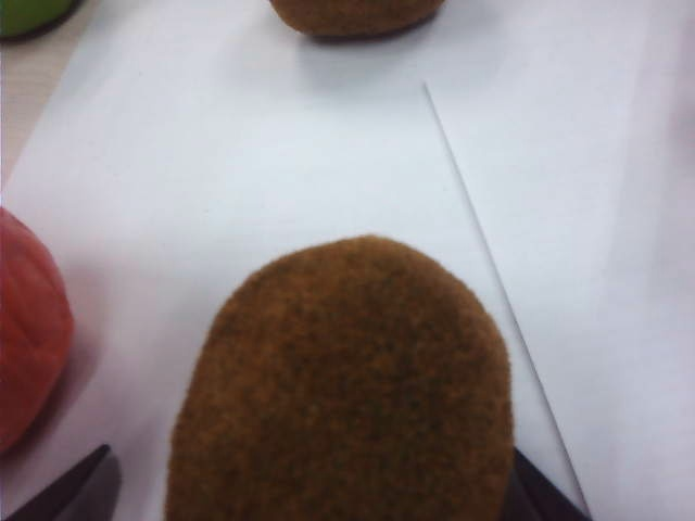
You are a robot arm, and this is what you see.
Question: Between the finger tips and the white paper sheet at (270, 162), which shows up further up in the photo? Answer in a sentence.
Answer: The white paper sheet at (270, 162) is further up in the photo.

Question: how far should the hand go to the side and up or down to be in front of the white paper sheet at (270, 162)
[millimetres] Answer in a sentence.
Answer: Getting the TCP in line with the white paper sheet takes 21 millimeters to the left and 23 millimeters up.

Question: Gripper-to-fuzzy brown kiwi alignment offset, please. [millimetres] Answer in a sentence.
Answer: You point straight at the fuzzy brown kiwi after moving 8 millimeters to the right and 28 millimeters up.

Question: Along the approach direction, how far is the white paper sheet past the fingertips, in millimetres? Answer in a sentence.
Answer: Depth-wise, along the approach, the white paper sheet lies in front of the fingers by 95 millimeters.

